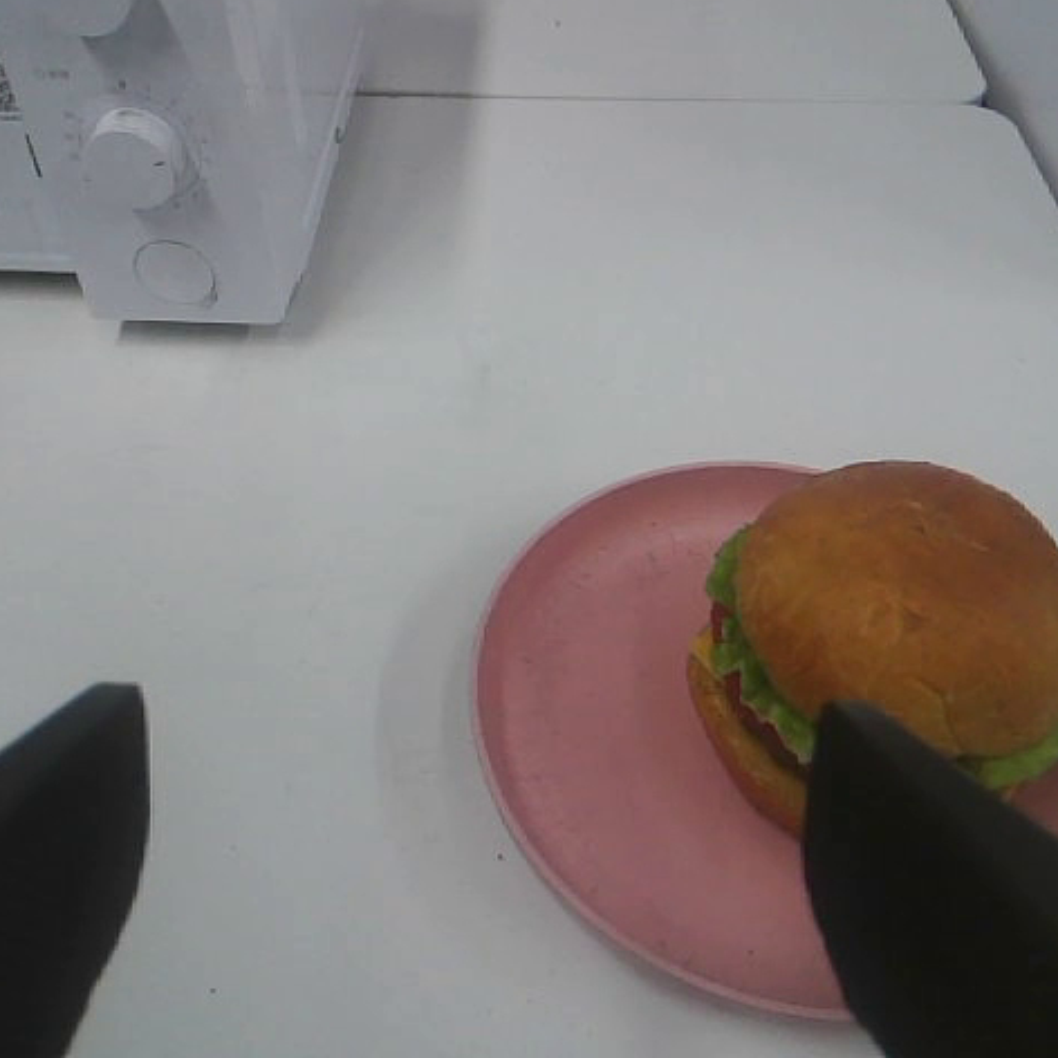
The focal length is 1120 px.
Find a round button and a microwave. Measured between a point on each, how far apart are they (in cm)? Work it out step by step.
Round button: at (173, 272), depth ≈ 49.4 cm
Microwave: at (135, 137), depth ≈ 43.6 cm
Offset across the image ≈ 4.1 cm
Depth offset = 49.4 − 43.6 = 5.8 cm
Total distance = √(offset across the image² + depth offset²) = √(4.1² + 5.8²) = 7.1 cm
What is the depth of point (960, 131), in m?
0.634
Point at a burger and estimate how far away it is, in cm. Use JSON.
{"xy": [897, 586], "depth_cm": 29.8}
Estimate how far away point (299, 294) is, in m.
0.564
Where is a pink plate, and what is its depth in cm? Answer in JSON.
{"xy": [617, 799], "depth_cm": 35.8}
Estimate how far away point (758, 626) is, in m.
0.313
